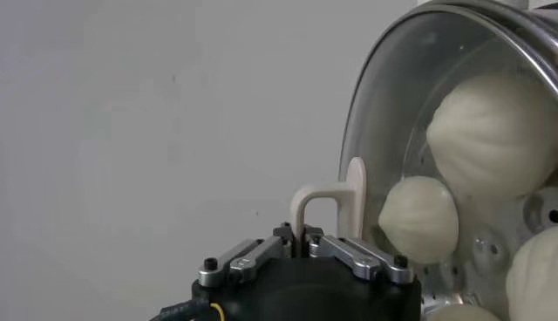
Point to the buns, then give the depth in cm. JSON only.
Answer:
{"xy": [419, 218], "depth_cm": 24.2}

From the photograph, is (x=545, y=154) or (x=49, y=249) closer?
(x=545, y=154)

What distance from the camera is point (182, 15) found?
454 mm

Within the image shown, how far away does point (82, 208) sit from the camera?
1.625ft

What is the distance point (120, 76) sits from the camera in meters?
0.47

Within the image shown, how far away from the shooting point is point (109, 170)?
48.8cm

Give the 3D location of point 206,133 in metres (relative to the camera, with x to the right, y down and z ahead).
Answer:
(-0.126, -0.050, 0.479)

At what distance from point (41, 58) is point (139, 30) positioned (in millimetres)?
169

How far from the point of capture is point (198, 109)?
0.47 metres

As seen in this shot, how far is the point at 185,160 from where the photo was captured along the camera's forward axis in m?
0.48

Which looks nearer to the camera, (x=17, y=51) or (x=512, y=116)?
(x=512, y=116)

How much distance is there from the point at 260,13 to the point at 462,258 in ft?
1.40

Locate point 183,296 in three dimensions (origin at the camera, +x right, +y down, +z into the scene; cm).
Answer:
(-17.7, 23.9, 51.3)

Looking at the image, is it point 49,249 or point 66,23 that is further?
point 49,249

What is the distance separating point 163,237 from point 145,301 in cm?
12.6

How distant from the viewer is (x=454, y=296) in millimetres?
241

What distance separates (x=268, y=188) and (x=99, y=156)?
29.3 centimetres

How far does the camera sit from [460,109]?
21.0cm
